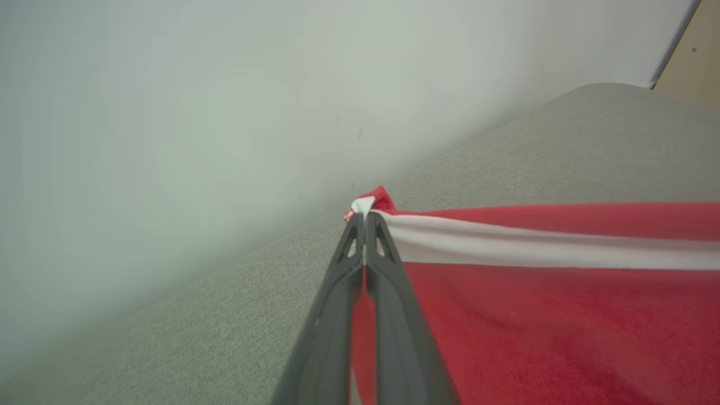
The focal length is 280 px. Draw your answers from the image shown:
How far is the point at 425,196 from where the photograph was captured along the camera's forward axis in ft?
1.05

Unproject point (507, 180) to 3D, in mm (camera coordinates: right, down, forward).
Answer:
(169, -41, 315)

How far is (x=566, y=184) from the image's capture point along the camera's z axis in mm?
295

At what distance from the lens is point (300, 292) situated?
239 mm

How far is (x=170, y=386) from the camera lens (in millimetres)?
195

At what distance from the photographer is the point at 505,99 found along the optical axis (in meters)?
0.58

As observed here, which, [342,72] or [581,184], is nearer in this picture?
[581,184]

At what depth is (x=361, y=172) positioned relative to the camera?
0.48 m

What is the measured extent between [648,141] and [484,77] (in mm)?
281

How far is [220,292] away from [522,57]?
669mm

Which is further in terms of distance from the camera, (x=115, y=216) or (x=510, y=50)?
(x=510, y=50)

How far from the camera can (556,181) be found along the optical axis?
302 mm

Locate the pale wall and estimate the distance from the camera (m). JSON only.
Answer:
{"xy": [168, 112], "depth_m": 0.294}

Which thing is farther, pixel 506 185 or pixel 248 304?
pixel 506 185

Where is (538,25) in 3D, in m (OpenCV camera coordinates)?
(0.343, -0.373, 0.514)

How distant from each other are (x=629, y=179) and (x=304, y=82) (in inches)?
15.69

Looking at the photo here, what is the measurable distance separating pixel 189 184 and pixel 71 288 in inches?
8.13

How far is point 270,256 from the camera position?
0.28 meters
